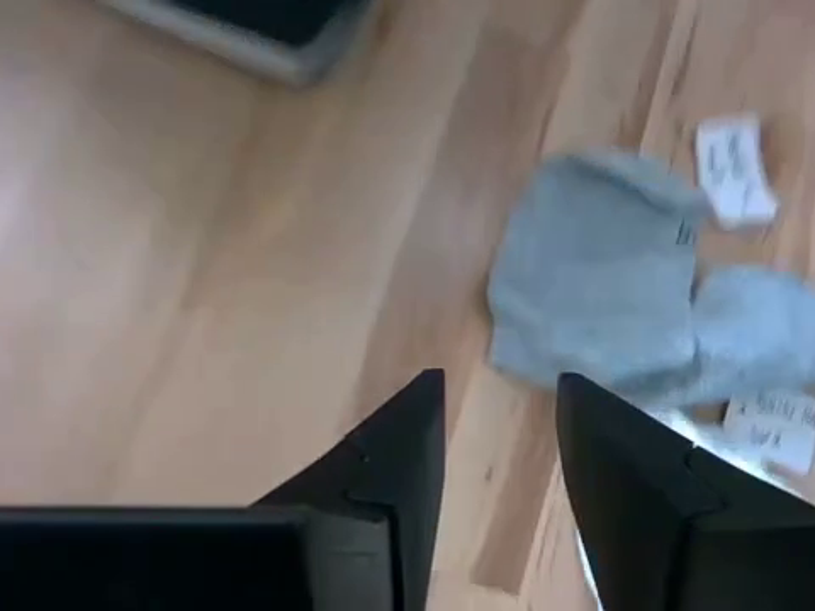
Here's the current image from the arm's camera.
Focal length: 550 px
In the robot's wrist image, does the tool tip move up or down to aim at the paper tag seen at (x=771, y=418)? Down.
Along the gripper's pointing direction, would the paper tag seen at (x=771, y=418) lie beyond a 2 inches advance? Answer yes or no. Yes.
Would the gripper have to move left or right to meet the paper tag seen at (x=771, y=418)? Right.
